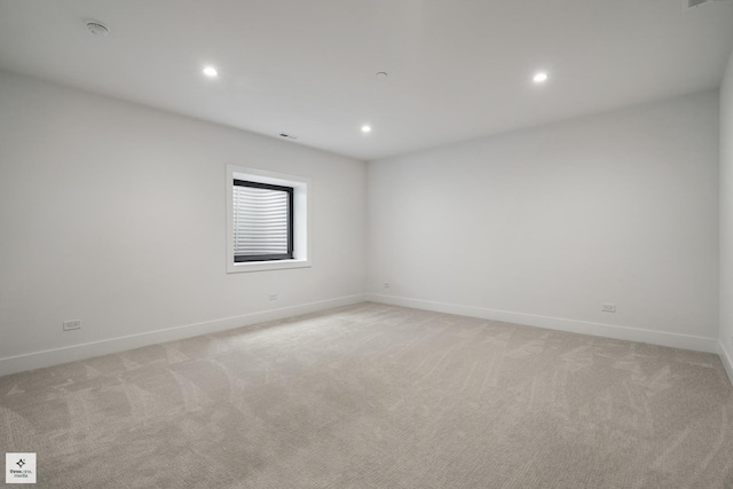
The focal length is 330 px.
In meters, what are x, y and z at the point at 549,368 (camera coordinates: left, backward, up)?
(-1.69, -3.07, -1.14)

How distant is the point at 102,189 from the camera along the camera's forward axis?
349 centimetres

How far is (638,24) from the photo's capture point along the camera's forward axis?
2.37 metres

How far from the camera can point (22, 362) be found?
3.04m

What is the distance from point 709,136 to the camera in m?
3.40

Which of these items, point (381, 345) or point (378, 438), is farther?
point (381, 345)

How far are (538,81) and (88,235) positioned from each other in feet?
15.6

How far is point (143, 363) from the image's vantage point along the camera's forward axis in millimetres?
3221

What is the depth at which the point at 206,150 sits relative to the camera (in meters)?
4.27

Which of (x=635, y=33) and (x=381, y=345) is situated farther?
(x=381, y=345)

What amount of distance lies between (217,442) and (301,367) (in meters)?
1.19

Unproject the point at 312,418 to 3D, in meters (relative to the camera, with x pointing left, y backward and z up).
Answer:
(0.36, -2.21, -1.16)

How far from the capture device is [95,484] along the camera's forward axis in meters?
1.61

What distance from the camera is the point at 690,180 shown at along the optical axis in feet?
11.5

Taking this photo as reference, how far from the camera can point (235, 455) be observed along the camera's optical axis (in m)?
1.84

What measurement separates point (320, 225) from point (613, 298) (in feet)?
13.9

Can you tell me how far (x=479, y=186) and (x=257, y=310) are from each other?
3.79 m

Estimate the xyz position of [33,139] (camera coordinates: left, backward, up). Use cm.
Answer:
(311, -311, 99)

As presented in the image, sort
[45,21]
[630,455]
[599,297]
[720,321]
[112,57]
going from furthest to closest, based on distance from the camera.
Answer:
[599,297], [720,321], [112,57], [45,21], [630,455]

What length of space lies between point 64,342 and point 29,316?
1.27 feet

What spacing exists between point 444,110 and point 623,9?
1893 millimetres

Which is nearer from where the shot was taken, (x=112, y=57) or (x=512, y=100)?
(x=112, y=57)

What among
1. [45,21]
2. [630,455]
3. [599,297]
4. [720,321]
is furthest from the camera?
[599,297]
